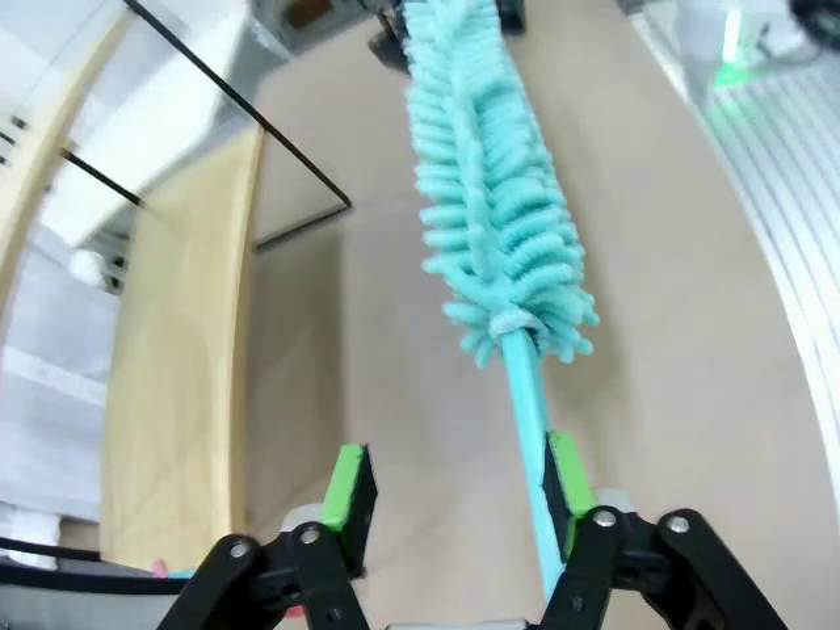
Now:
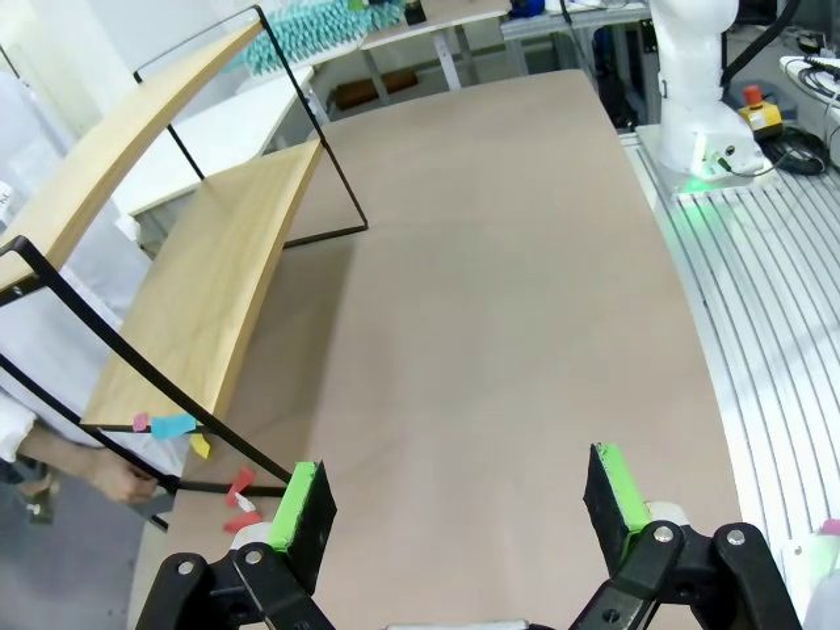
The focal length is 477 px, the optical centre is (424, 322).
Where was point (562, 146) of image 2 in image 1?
[571, 54]
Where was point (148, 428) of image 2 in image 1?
[168, 578]
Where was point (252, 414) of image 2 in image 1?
[277, 474]
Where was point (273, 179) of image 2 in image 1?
[217, 197]
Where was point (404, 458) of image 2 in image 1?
[462, 521]
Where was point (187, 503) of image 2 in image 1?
hidden
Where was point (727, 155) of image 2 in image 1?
[763, 35]
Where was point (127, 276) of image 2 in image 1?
[98, 333]
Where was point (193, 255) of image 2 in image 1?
[150, 327]
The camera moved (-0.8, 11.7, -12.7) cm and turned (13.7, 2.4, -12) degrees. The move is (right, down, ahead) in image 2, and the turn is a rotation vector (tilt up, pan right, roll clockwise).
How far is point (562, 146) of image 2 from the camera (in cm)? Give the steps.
Same point in image 1: (571, 54)
Lens distortion: too large to triangulate
Depth ≈ 68.6 cm
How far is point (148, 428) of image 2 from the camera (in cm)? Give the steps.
Same point in image 1: (168, 578)
Lens distortion: too large to triangulate
Depth ≈ 35.5 cm
